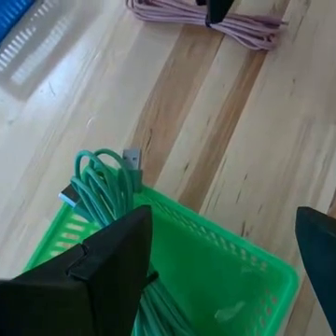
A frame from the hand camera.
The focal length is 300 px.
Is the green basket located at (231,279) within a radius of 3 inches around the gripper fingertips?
No
